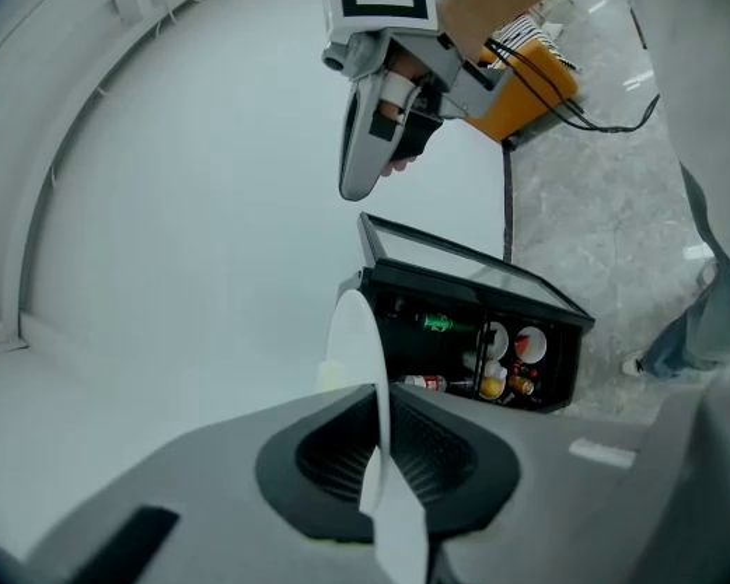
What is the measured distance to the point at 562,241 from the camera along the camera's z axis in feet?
2.988

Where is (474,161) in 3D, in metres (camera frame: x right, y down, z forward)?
(0.697, -0.835, 1.124)

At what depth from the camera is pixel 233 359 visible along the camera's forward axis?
2.302 ft

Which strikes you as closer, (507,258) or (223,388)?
(223,388)

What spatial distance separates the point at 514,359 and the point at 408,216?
80.3 centimetres

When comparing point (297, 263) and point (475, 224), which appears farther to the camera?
point (475, 224)

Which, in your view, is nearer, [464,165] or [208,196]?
[208,196]

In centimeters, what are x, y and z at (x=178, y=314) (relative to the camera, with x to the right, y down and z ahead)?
(-70.0, 8.9, 65.0)

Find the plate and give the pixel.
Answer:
(357, 342)

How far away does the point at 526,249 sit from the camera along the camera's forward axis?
1.109 metres

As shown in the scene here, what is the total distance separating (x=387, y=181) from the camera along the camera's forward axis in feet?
3.011

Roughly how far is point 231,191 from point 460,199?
3.683 ft

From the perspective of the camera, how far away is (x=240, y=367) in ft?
2.320

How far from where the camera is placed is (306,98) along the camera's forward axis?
80.5 centimetres

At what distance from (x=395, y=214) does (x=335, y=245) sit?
1.045 feet

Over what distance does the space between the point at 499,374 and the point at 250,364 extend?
912 mm

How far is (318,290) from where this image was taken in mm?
808

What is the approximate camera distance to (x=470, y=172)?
110.1cm
